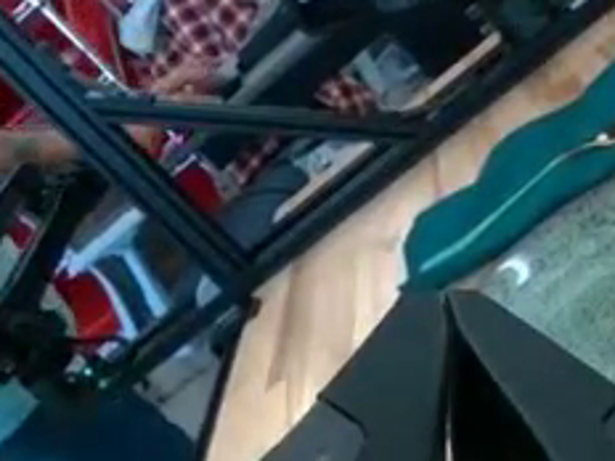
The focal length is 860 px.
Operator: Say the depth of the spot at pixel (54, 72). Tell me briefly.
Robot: The z-distance from the camera to the spot at pixel (54, 72) is 30.2 in.
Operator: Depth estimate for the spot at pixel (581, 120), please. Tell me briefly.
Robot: From the lens, the spot at pixel (581, 120) is about 20.2 in away.
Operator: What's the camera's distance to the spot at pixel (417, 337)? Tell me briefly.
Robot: In this image, the depth of the spot at pixel (417, 337) is roughly 3.5 in.
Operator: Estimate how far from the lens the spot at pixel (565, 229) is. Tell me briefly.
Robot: The spot at pixel (565, 229) sits 16.9 in from the camera.
